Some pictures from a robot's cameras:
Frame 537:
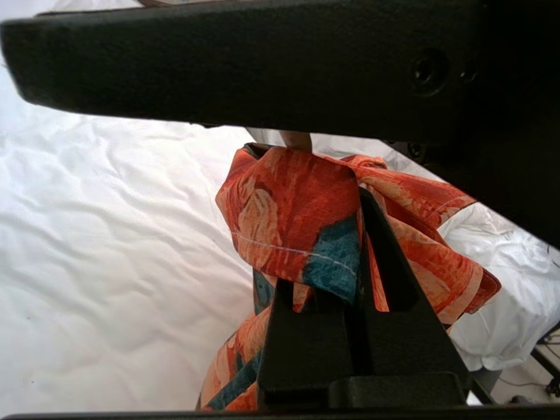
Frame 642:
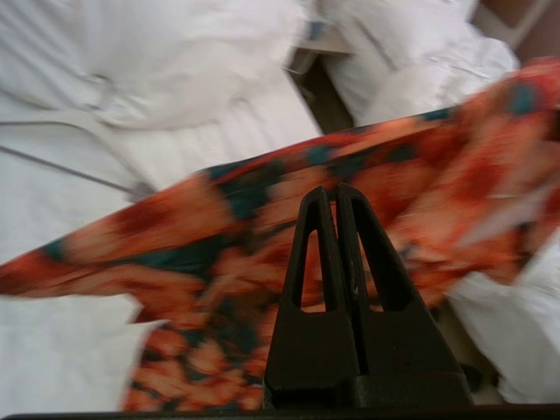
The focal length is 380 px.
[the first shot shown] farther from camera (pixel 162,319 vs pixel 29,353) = Pixel 162,319
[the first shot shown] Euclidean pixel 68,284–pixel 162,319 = 0.105m
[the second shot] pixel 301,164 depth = 0.164m
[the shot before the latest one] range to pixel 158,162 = 0.612m
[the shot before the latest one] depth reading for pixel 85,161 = 0.550m
